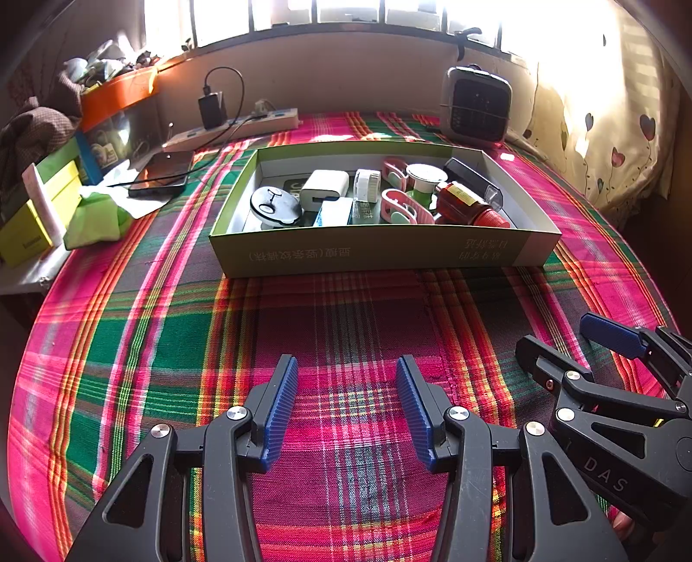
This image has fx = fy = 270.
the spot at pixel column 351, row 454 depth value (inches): 3.9
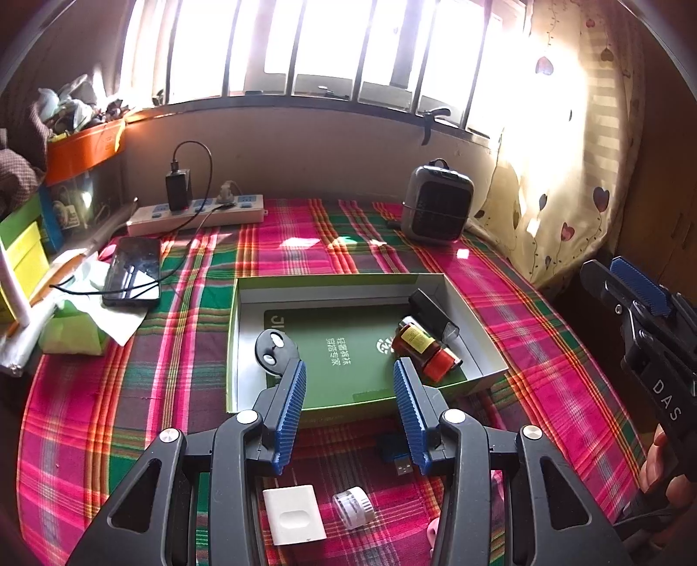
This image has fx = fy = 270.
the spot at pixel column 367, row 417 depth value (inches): 7.5
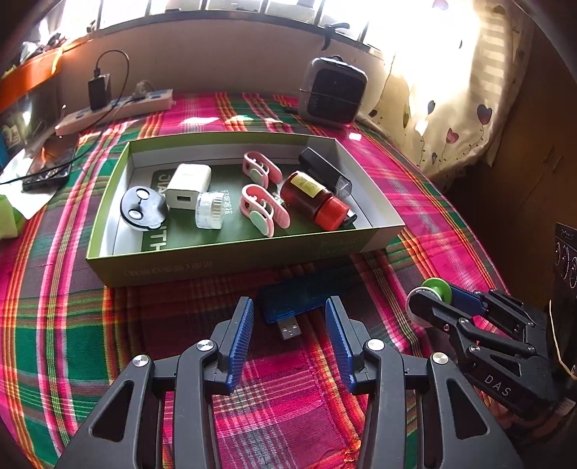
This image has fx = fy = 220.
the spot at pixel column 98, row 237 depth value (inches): 4.1
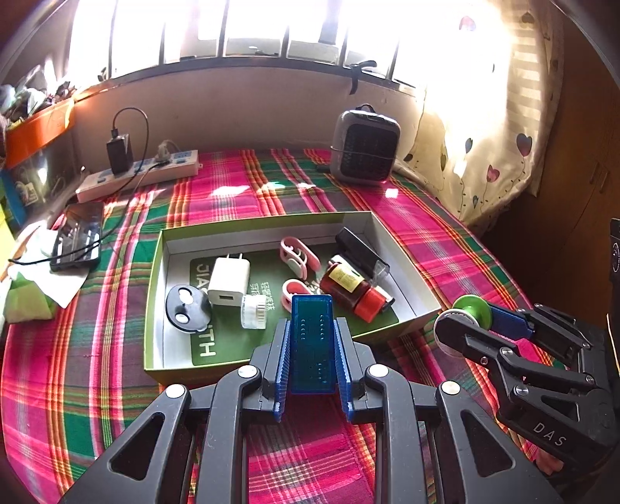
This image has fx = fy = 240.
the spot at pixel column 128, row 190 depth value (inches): 12.4
